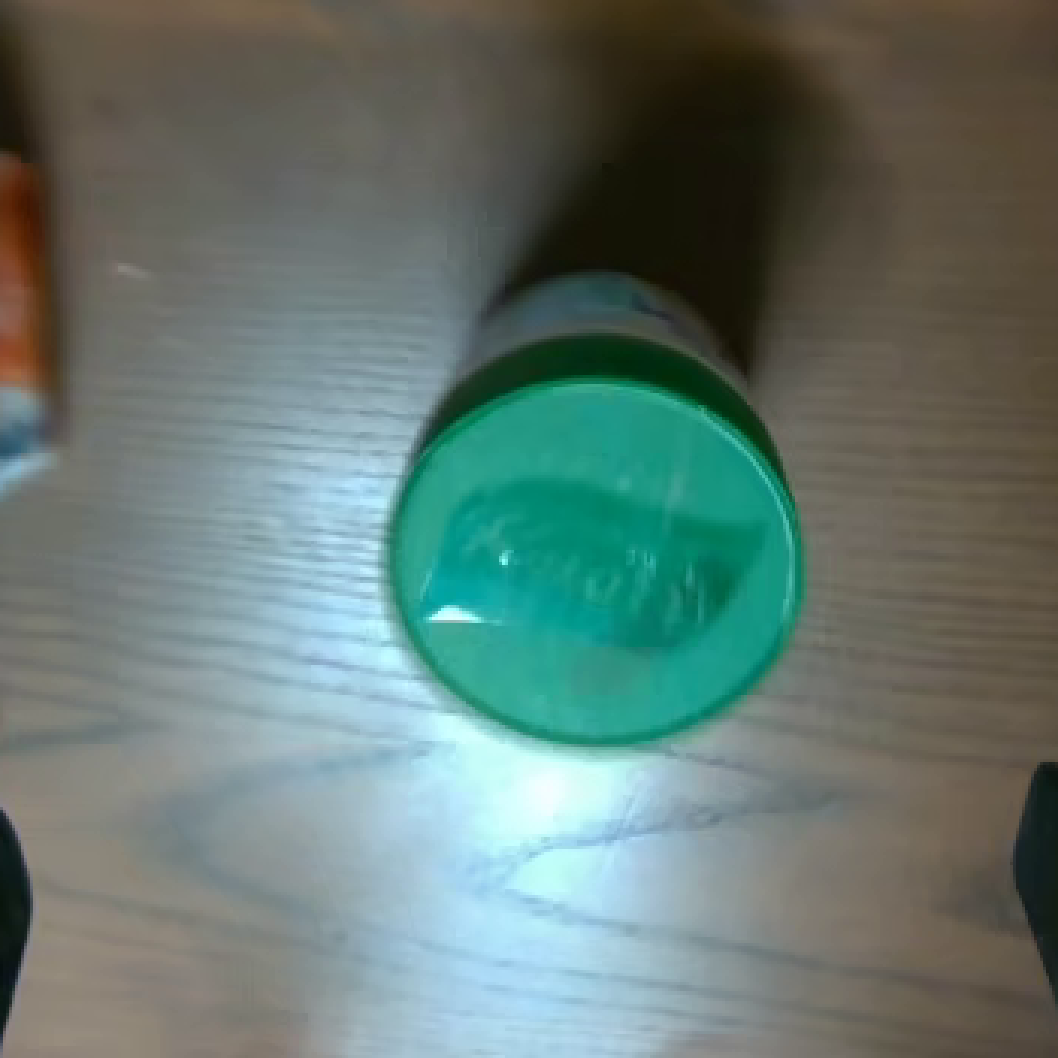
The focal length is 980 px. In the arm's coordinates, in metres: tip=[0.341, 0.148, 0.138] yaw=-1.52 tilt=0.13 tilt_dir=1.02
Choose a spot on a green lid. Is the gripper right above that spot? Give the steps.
Green lid: pixel (597, 527)
Where the gripper would land: (539, 592)
Error right in the image ≈ 0.009 m
Error up in the image ≈ 0.011 m
Image right, in the arm's axes = (cos(yaw), sin(yaw)) = (cos(-1.52), sin(-1.52)) = (0.051, -0.999)
Image up, in the arm's axes = (-sin(yaw), cos(yaw)) = (0.999, 0.051)
Move = error right × image right + error up × image up = 0.009 × (0.051, -0.999) + 0.011 × (0.999, 0.051) = (0.011, -0.008) m
Goal = tip + move = (0.341, 0.148) + (0.011, -0.008) = (0.352, 0.140) m
Distance to move = √(0.011² + (-0.008)²) = 0.014 m
Lined up (within 0.02 m)? 0.014 < 0.02, so yes
